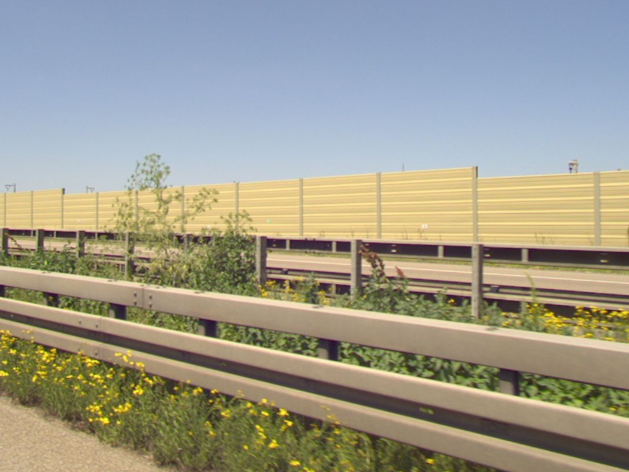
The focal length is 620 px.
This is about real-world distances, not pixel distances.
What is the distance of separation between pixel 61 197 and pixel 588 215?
39.7m

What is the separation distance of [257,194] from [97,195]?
1656 centimetres

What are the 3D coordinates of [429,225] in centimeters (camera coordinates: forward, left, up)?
(2982, -538, 55)

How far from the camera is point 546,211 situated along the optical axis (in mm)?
26666

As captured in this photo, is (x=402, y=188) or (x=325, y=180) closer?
(x=402, y=188)

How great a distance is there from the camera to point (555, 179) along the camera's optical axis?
26430 millimetres

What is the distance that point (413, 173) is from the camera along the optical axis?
3025cm

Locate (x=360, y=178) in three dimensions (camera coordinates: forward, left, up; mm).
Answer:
(32164, -2326, 2938)

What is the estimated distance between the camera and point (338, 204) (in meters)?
32.9

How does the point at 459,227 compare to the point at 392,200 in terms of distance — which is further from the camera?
the point at 392,200

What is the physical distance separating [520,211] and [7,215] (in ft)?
94.3

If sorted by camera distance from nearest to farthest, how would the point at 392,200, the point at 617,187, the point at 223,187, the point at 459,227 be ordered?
the point at 617,187 → the point at 459,227 → the point at 392,200 → the point at 223,187

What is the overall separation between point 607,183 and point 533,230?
11.1ft

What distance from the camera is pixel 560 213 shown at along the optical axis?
26.4 metres

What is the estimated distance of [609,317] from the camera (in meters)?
5.10

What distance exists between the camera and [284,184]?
35137mm

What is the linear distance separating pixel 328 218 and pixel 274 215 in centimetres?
382

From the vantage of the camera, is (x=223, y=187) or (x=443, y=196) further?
(x=223, y=187)

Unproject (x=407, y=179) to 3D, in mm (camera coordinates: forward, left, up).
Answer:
(30486, -4470, 2726)

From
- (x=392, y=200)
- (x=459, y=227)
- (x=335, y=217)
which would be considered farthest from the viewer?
(x=335, y=217)

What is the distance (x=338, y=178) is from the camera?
3287cm

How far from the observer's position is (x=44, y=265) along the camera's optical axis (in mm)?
8845

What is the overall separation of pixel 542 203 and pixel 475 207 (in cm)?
285
